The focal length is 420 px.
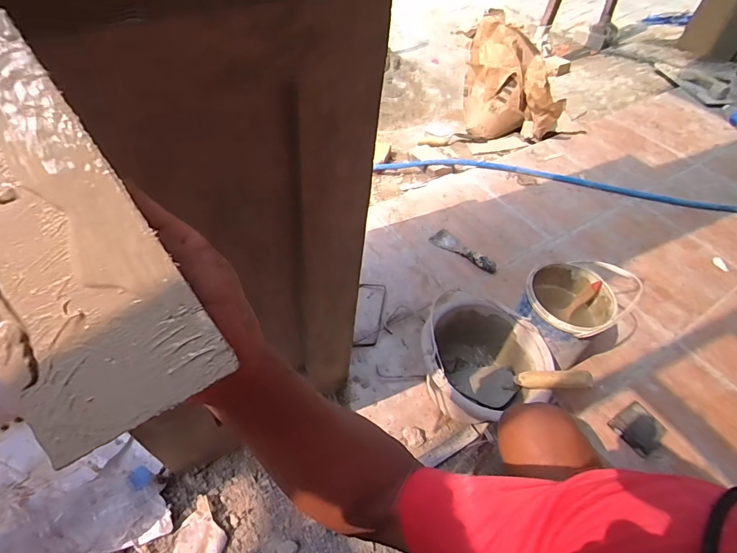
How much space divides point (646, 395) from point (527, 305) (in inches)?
12.72

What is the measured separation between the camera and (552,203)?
1.280 meters

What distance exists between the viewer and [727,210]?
125.9 cm

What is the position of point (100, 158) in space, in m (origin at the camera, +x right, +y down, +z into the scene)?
(-0.105, -0.046, 0.165)

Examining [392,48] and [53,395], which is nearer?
[53,395]

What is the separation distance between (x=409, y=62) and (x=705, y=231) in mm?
1513

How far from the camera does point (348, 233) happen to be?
1.762ft

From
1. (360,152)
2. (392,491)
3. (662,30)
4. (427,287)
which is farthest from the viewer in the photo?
(662,30)

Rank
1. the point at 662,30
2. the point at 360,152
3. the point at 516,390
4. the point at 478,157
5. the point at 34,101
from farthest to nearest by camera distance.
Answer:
the point at 662,30 > the point at 478,157 > the point at 516,390 > the point at 360,152 > the point at 34,101

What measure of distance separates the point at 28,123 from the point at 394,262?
0.943 m

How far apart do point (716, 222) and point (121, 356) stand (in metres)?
1.494

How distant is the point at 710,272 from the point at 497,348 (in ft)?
2.229

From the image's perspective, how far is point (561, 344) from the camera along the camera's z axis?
2.679ft

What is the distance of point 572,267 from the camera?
0.891 metres

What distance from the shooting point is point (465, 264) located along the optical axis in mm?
1084

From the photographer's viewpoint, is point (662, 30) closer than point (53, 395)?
No

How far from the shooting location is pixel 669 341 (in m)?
0.970

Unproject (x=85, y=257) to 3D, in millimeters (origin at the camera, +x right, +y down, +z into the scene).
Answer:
(-112, -8, 167)

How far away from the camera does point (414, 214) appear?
4.020 ft

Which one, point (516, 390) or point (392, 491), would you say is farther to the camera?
point (516, 390)

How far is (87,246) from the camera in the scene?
0.545 ft

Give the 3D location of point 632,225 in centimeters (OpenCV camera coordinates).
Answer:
(75.8, -14.5, 121.2)

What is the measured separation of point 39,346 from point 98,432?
4.2 centimetres
